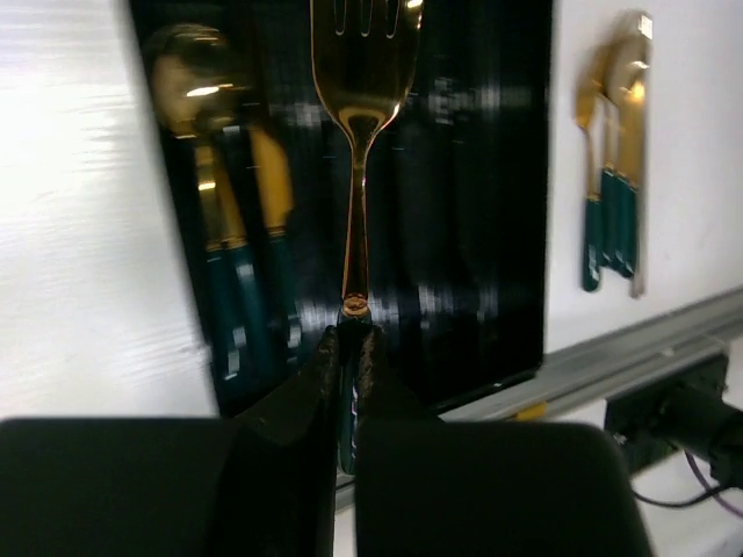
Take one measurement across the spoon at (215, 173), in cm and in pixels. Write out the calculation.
Real size ≈ 18.4 cm
Opposite edges: (189, 25), (254, 385)
Size in pixels = √((254 − 189)² + (385 − 25)²) = 366 px
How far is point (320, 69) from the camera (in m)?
0.132
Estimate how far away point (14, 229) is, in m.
0.210
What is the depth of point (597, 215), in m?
0.370
